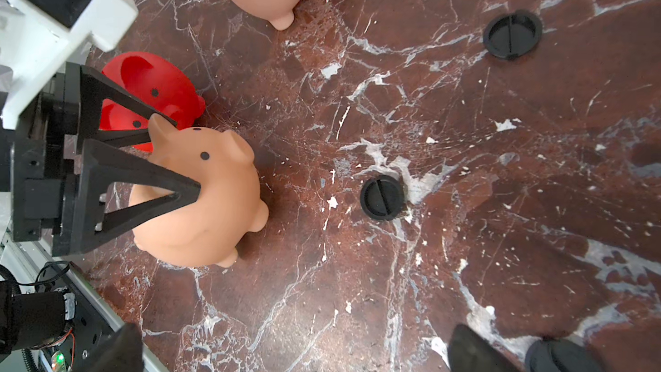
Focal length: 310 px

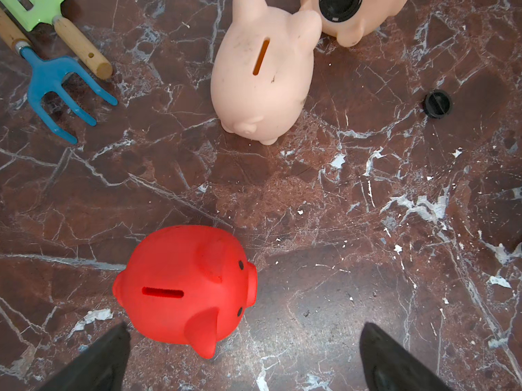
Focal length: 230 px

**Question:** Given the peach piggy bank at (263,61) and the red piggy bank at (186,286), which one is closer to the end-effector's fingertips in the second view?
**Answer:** red piggy bank

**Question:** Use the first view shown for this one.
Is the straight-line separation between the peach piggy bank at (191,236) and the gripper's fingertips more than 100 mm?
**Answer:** Yes

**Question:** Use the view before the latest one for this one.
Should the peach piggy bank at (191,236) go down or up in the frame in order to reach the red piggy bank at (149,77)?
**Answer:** up

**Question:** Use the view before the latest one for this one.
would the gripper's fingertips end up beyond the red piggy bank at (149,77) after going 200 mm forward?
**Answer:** No

